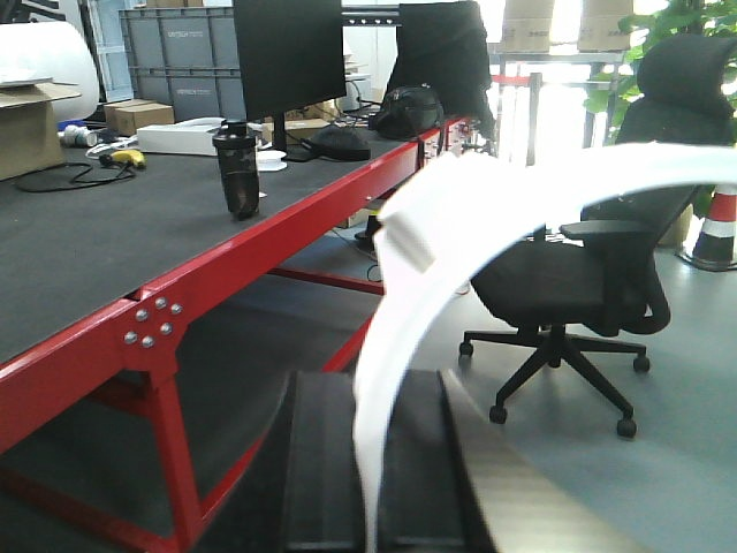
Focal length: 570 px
> From where this photo was taken, how far away is the surface at (392,514) (mm)? Use a full sentence.
In this image, the depth of the surface at (392,514) is roughly 78 millimeters.
> Which has the larger depth value, the surface at (460,247) or the surface at (707,346)? Use a full sentence.
Comparing how far the surface at (460,247) and the surface at (707,346) are from the camera, the farther is the surface at (707,346).
> Which is farther from the spot the photo was taken from, the surface at (700,487) or the surface at (479,498)? Use a full sentence.
Of the surface at (700,487) and the surface at (479,498), the more distant from the viewpoint is the surface at (700,487).
> What's the camera depth reading for the surface at (58,168) (mm)? Tell me briefly.
The surface at (58,168) sits 1514 millimeters from the camera.
> From the surface at (460,247), how far is the surface at (479,498) (mm)? Use a full sentence.
The Euclidean distance from the surface at (460,247) to the surface at (479,498) measures 39 millimeters.
> So how far away from us is the surface at (159,365) in this picture (mm)? Use a full sentence.
From the look of it, the surface at (159,365) is 914 millimeters from the camera.
